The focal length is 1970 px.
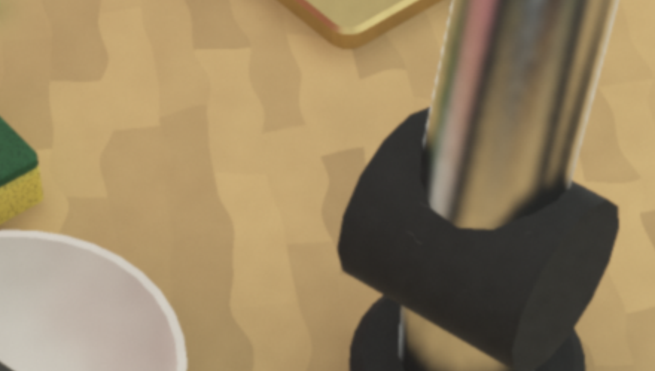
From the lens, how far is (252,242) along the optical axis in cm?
72.6

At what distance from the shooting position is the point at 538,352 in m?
0.598

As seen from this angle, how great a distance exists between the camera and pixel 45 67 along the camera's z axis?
0.788m

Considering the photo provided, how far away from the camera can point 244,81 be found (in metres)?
0.784

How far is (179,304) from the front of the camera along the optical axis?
705 millimetres

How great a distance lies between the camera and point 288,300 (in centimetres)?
70.7

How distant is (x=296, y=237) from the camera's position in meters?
0.727

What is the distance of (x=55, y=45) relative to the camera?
0.797 m

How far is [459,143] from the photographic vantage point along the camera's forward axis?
563 mm
